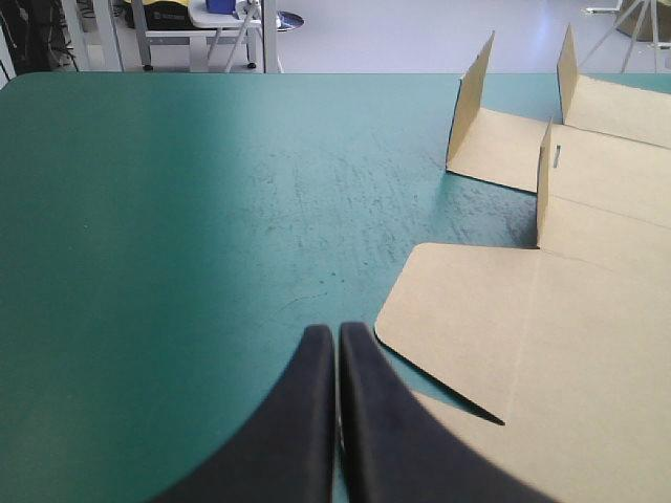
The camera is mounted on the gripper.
Operator: Does the end effector have to travel left to line up with the box at column 556, row 345? Return a boolean.
Robot: false
Operator: How far forward along the gripper's pointing direction does the box at column 556, row 345 sit relative to the gripper's fingertips? Roughly is fine. Reply in plain English.
Robot: It's 8 in.
